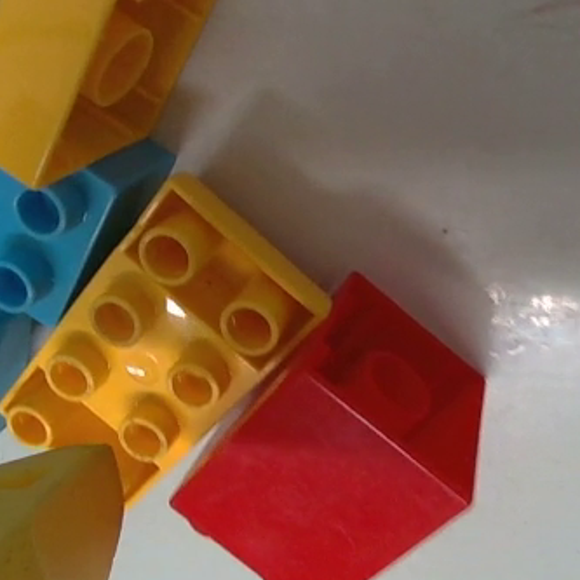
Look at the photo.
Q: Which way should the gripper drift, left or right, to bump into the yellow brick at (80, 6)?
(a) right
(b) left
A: b
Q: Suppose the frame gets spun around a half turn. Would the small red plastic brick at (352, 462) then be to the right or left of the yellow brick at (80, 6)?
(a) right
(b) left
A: b
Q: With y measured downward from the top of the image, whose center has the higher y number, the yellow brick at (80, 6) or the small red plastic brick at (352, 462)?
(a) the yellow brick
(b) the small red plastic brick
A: b
